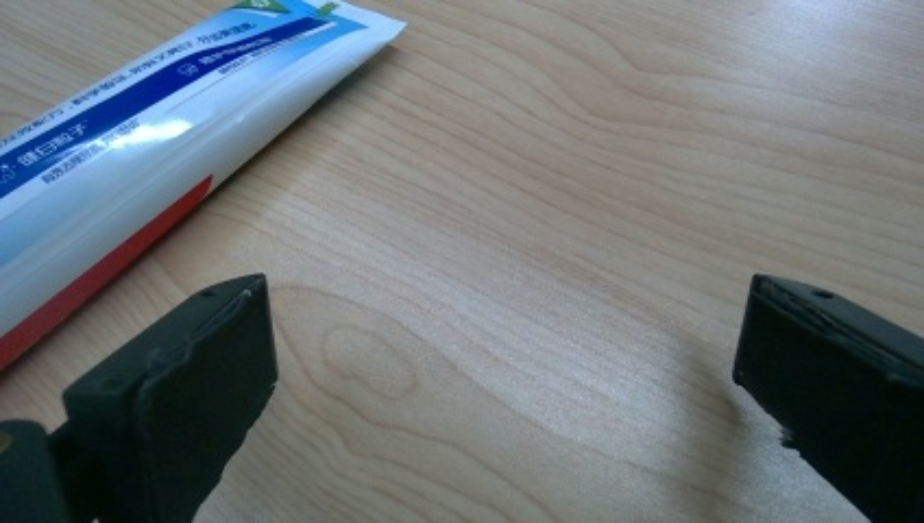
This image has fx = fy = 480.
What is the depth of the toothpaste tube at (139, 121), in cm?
11.6
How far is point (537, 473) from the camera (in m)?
0.10
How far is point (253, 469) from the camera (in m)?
0.10
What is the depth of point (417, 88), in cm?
15.2
